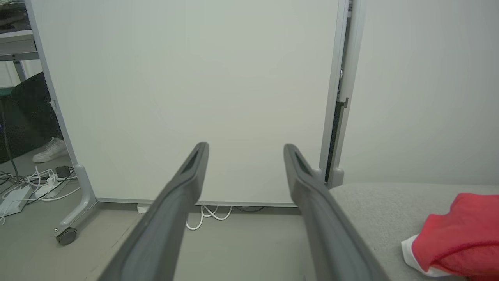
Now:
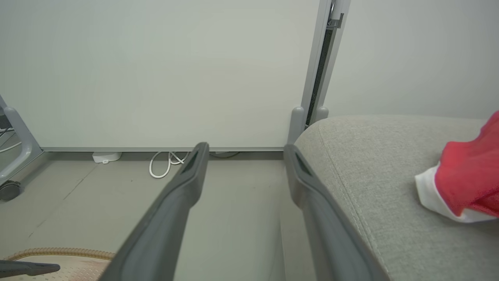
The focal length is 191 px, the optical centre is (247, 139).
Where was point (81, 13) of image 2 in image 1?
[152, 102]
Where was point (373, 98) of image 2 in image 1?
[383, 160]
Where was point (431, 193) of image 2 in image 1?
[409, 255]
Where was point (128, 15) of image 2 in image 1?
[185, 103]
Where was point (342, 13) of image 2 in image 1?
[347, 97]
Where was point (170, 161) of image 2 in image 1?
[202, 214]
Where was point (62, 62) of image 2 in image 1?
[131, 133]
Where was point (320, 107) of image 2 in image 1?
[336, 169]
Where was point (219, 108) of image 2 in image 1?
[248, 169]
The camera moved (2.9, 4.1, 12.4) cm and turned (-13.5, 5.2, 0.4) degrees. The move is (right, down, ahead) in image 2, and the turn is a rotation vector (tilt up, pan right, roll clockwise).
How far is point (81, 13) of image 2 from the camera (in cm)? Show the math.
In image 1: (152, 102)
Lens distortion: too large to triangulate
Depth by eye ≈ 45.4 cm
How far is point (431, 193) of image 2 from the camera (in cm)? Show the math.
In image 1: (409, 255)
Lens distortion: too large to triangulate
Depth by eye ≈ 15.7 cm
